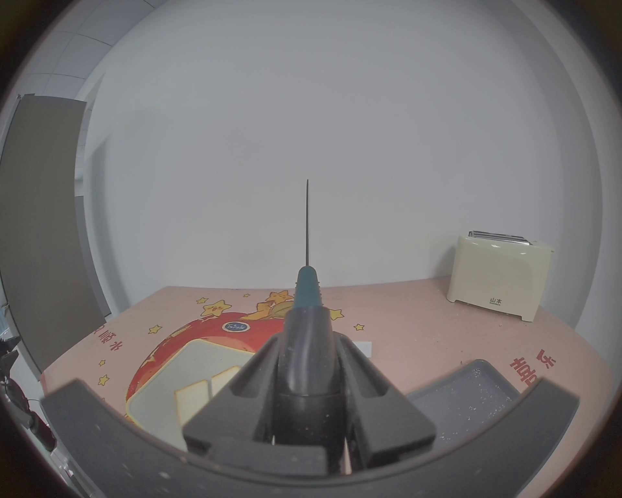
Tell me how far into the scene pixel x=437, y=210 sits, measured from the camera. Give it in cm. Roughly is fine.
41 cm
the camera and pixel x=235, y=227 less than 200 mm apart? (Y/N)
N
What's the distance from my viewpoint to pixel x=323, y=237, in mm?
452 mm
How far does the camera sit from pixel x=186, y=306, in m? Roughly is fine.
0.40 m
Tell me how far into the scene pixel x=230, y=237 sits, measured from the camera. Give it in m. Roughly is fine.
0.47 m
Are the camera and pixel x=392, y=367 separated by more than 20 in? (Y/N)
N
